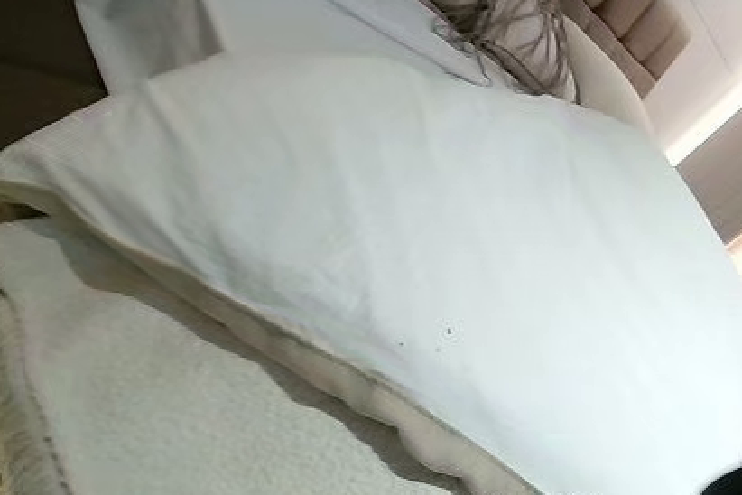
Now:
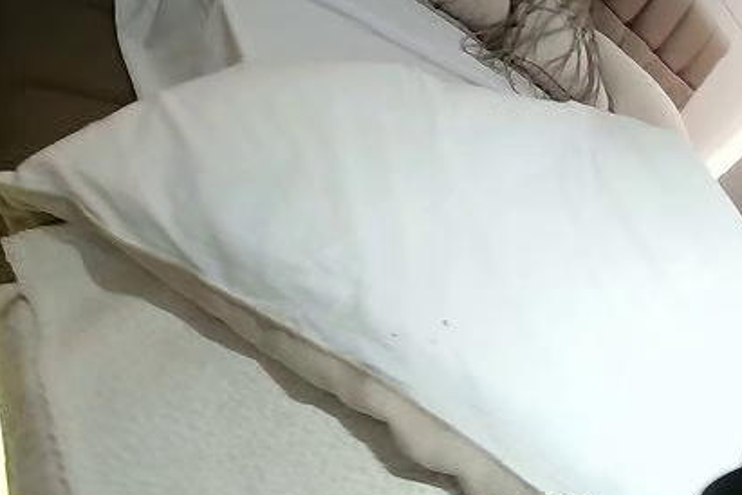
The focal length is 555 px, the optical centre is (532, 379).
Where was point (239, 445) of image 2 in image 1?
[243, 448]
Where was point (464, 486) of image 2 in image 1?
[468, 487]
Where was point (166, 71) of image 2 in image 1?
[133, 46]
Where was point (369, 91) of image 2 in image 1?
[358, 88]
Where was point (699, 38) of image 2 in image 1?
[663, 28]
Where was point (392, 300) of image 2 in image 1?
[395, 308]
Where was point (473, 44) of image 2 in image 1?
[443, 25]
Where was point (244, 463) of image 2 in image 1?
[250, 466]
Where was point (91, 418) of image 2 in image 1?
[87, 420]
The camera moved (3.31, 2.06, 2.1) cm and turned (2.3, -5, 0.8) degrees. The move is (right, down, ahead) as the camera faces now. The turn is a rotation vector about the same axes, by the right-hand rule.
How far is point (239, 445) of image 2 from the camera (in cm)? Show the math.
Match in image 1: (243, 448)
Lens distortion: small
With the camera's turn undone = (243, 448) rotated by (-2.3, 5, -0.8) degrees = (302, 471)
Disparity in x = 302 − 239 = 63 px
Pixels from centre = 302 − 532 = -230 px
Depth = (focal length × move right − pixels from centre × move ahead) ÷ disparity = (555 × 3.31 − (-230) × 2.1) ÷ 63 = (1837.05 − (-483)) ÷ 63 = 2320.05 ÷ 63 = 36.8 cm
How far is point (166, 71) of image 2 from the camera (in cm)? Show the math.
Match in image 1: (133, 46)
Lens distortion: small
With the camera's turn undone = (133, 46) rotated by (-2.3, 5, -0.8) degrees = (206, 98)
Disparity in x = 206 − 166 = 40 px
Pixels from centre = 206 − 532 = -326 px
Depth = (focal length × move right − pixels from centre × move ahead) ÷ disparity = (555 × 3.31 − (-326) × 2.1) ÷ 40 = (1837.05 − (-684.6)) ÷ 40 = 2521.65 ÷ 40 = 63.0 cm
